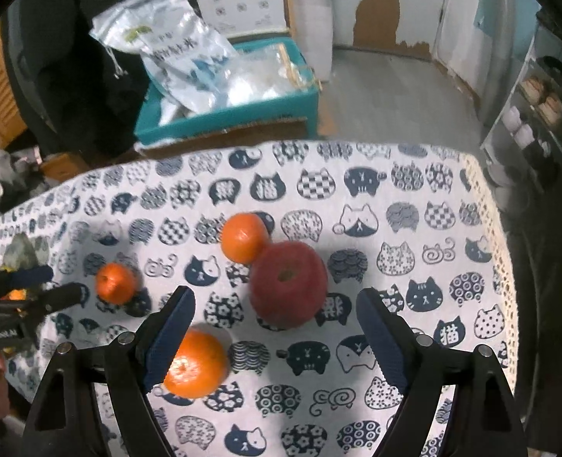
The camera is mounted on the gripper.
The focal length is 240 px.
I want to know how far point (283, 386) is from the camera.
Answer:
That's 18.6 centimetres.
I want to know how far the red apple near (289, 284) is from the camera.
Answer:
That's 17.5 centimetres.
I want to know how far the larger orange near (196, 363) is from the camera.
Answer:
That's 15.8 centimetres.
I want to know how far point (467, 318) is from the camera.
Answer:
That's 17.7 centimetres.
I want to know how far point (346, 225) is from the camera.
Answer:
That's 24.6 centimetres.
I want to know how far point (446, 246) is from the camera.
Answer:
That's 21.5 centimetres.
